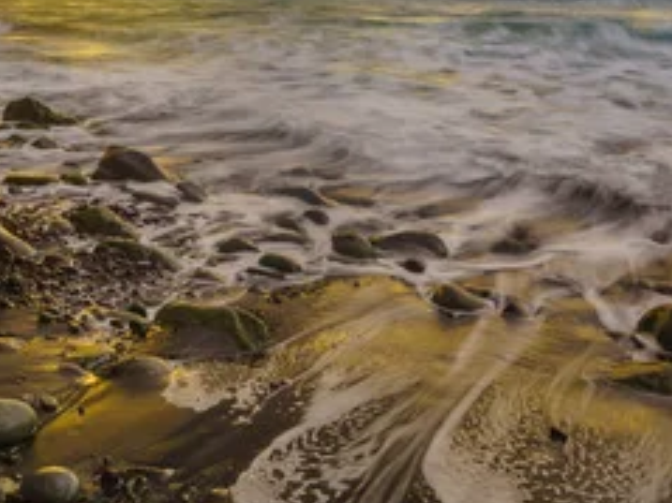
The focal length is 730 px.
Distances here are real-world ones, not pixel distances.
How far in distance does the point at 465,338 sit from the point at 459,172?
392 cm

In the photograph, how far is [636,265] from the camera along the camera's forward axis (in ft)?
18.7

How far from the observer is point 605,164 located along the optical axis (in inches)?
334

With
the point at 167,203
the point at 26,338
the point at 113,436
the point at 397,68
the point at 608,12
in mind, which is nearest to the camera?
the point at 113,436

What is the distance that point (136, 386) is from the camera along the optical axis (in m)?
3.58

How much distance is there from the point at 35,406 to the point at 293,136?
6.56 meters

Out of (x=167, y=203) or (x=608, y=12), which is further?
(x=608, y=12)

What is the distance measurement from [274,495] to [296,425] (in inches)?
20.1

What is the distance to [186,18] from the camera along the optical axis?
29880 millimetres

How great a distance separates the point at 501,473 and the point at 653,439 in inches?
32.0

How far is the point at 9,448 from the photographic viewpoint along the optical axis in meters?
2.99

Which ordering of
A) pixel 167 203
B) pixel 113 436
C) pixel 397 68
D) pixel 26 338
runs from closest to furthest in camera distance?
pixel 113 436 < pixel 26 338 < pixel 167 203 < pixel 397 68

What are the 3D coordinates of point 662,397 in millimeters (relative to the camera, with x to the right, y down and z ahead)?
(1657, 717, 3885)

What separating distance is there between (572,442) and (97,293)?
2.83m

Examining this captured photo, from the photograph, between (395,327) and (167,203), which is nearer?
(395,327)

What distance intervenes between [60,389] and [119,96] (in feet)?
30.7

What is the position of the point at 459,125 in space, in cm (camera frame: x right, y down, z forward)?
(178, -187, 1043)

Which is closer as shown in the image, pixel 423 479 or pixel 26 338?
pixel 423 479

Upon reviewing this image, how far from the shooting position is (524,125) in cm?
1050

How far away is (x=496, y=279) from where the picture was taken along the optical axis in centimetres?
529

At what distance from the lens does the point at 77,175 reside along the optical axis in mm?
6827

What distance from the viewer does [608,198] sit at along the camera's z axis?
726 centimetres

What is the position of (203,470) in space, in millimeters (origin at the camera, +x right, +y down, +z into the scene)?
(-543, 873, 3088)
